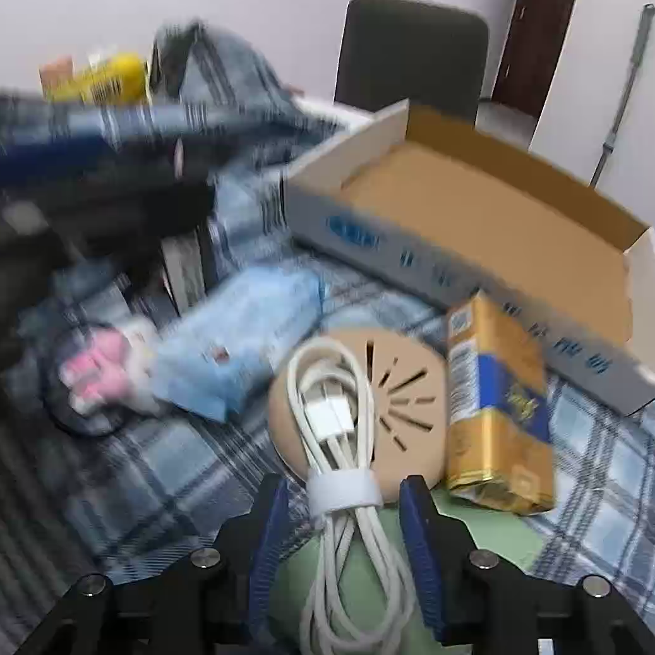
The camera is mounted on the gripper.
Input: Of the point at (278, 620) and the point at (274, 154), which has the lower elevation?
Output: point at (278, 620)
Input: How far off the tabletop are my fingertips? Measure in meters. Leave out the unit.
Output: 0.021
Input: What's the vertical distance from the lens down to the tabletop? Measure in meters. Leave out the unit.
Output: 0.149
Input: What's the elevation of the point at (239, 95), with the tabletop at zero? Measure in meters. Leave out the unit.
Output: 0.065
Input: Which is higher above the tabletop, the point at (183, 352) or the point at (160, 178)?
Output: point at (160, 178)
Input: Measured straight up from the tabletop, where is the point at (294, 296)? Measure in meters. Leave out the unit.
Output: 0.030
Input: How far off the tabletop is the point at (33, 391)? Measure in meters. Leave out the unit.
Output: 0.000
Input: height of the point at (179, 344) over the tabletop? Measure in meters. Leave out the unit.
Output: 0.028
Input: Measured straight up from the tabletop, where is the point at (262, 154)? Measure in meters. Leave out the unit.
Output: 0.030
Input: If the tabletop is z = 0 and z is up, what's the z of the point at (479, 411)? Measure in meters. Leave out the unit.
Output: 0.035
